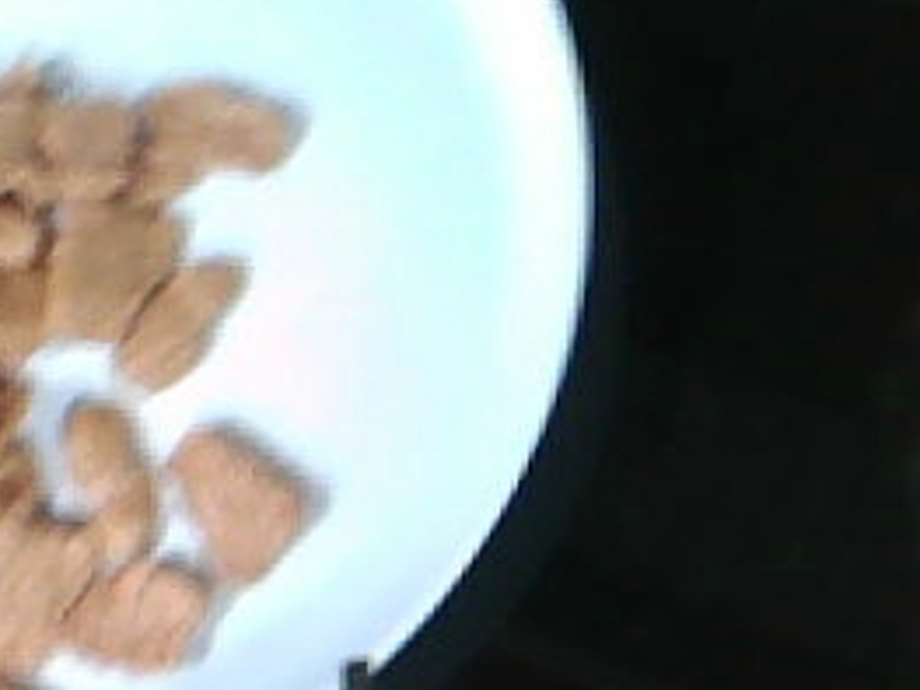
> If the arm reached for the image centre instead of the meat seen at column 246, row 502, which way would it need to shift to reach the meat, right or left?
left
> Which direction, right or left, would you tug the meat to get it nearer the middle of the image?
right
